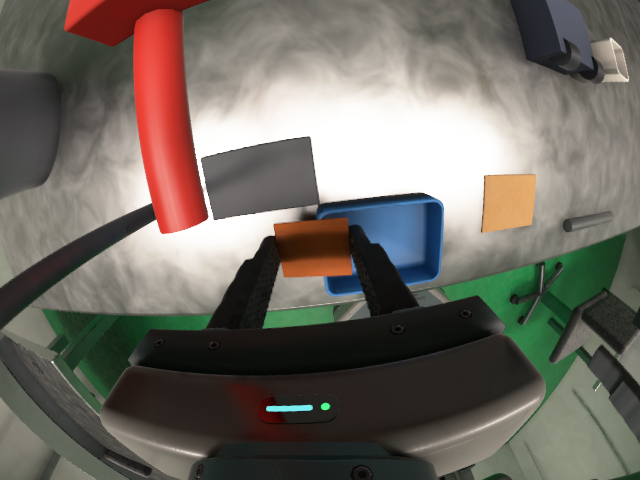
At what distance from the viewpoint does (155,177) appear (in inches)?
2.60

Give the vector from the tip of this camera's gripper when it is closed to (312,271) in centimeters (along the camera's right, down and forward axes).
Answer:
(-0.1, 2.4, -0.2)

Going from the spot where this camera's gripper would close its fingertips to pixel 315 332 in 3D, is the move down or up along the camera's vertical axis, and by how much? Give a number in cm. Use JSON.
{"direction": "down", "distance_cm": 2.6}

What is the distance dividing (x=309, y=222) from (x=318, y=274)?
4.6cm

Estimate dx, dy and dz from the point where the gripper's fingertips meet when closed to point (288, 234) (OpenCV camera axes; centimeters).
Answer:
(-2.0, -0.7, -1.2)

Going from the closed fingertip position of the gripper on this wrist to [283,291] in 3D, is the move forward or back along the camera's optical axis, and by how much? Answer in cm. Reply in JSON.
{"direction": "forward", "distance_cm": 4.7}

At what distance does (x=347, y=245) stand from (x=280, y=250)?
0.056 m

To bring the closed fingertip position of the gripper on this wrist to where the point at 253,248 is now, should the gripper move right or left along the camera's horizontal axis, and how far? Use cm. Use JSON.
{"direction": "left", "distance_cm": 6.0}

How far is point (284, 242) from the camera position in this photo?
7.86 inches

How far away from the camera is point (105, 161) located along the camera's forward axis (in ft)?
0.641

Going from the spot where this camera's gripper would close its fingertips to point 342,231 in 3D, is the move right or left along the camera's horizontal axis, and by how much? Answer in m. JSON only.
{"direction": "right", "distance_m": 0.023}

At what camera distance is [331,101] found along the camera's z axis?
190 mm

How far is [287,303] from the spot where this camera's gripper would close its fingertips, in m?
0.090

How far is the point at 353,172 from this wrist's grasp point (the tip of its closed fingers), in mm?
73

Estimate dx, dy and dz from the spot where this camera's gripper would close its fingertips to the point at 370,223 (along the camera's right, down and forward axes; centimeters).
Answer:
(5.3, -1.8, 1.9)

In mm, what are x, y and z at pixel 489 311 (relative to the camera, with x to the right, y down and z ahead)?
(56, 24, 66)

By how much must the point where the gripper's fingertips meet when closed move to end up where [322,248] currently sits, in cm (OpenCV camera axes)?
(0.7, 0.4, -1.1)

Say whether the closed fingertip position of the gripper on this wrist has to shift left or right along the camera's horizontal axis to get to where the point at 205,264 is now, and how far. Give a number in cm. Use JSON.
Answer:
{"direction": "left", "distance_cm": 11.6}

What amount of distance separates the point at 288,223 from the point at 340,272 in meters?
0.059

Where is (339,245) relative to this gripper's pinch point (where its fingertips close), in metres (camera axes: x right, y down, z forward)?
(0.021, 0.001, -0.014)
